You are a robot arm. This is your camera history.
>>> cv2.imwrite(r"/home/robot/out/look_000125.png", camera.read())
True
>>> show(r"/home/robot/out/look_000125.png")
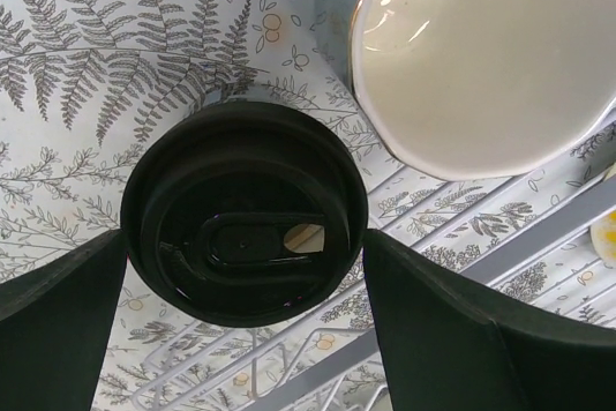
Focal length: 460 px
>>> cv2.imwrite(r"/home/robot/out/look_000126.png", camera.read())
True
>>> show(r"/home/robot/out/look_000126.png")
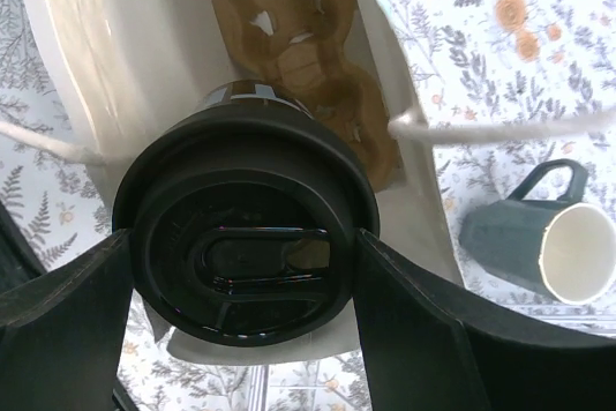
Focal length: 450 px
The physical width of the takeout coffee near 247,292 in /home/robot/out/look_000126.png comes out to 3.1 in.
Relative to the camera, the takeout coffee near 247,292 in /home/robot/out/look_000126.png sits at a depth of 5.6 in.
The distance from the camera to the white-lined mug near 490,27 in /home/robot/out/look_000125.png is 6.5 in.
